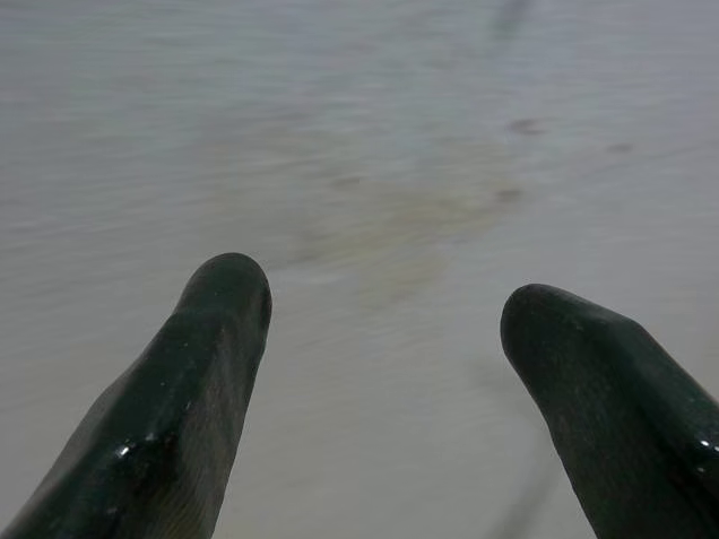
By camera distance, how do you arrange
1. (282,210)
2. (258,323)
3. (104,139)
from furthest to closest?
(282,210), (104,139), (258,323)

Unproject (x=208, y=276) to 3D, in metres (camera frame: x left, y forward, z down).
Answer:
(0.029, 0.090, 0.001)

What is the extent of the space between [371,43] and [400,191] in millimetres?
50

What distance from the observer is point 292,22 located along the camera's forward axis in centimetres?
12.5

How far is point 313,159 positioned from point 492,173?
71 millimetres

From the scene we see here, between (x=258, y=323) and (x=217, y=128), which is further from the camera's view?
(x=217, y=128)

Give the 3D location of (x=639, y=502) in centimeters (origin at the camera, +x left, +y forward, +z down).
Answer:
(-3.8, 6.2, 3.1)

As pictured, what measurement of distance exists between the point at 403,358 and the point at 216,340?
0.146 m

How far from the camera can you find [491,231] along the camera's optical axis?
0.191m

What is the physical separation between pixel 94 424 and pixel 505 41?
0.154 meters

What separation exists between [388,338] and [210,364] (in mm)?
138

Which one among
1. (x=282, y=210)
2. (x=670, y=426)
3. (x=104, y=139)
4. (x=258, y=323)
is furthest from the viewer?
(x=282, y=210)

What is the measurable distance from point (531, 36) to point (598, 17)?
0.089 ft

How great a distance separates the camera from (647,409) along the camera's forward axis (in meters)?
0.061

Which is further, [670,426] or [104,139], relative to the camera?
[104,139]

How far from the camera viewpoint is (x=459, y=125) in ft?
0.527

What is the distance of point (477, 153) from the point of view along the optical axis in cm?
16.9

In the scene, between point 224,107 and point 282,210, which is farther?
point 282,210

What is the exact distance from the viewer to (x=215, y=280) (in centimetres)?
8.8

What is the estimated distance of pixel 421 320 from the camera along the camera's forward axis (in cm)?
20.1

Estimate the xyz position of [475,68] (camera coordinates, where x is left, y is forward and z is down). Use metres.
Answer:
(-0.038, 0.151, -0.066)

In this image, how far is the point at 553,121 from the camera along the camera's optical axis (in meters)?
0.174

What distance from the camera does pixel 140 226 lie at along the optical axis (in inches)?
5.45
